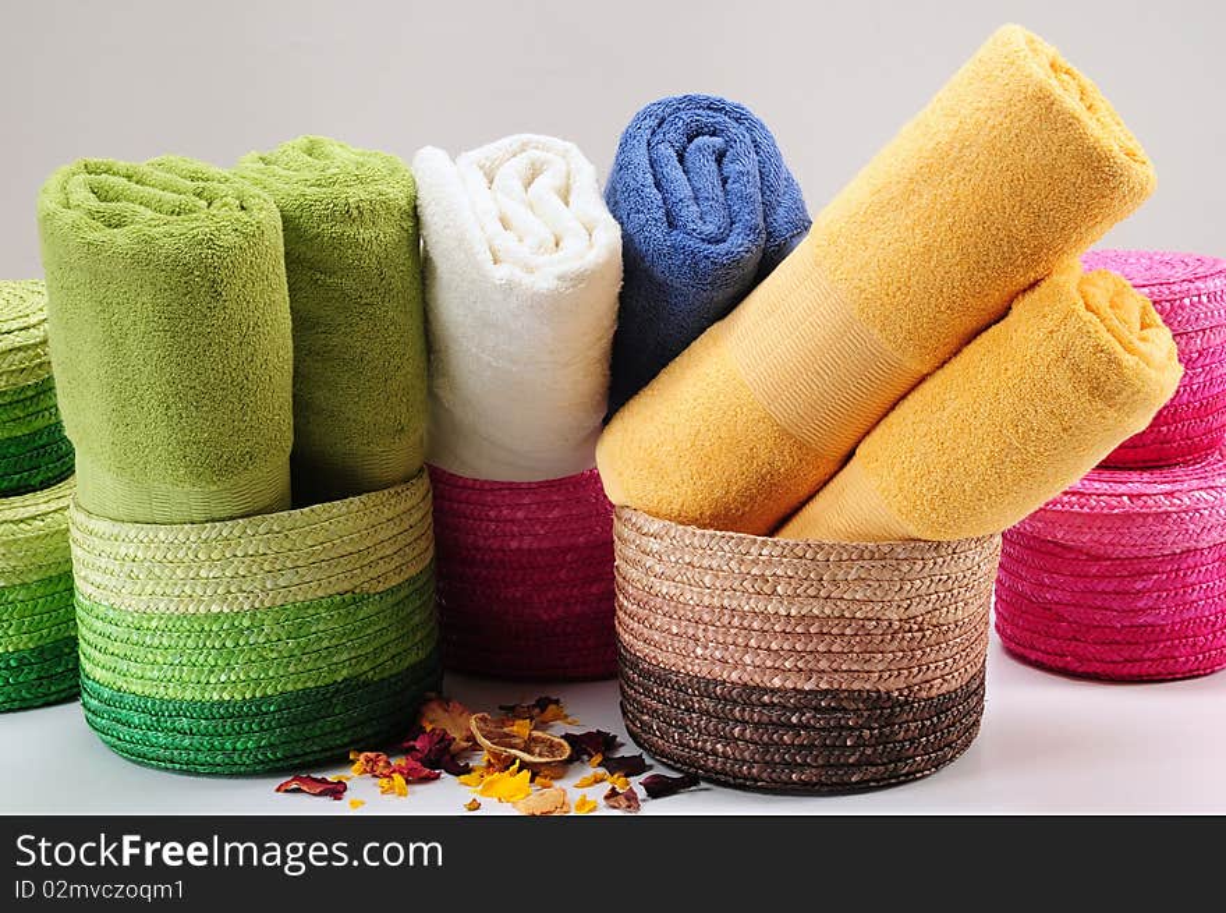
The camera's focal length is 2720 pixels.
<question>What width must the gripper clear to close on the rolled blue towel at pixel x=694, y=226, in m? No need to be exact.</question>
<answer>Around 0.12 m, I'd say.</answer>
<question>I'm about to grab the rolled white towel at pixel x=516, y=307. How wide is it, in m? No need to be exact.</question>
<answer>0.12 m</answer>
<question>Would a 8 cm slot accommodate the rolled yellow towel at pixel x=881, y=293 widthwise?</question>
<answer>No</answer>
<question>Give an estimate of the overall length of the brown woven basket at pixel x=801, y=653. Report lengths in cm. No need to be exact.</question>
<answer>I make the brown woven basket at pixel x=801, y=653 about 22 cm.</answer>
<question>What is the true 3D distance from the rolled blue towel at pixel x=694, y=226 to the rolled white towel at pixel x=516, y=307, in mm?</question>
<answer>Roughly 120 mm in a straight line.</answer>
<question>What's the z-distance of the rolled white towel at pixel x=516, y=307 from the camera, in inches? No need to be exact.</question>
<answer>It's 66 in away.</answer>
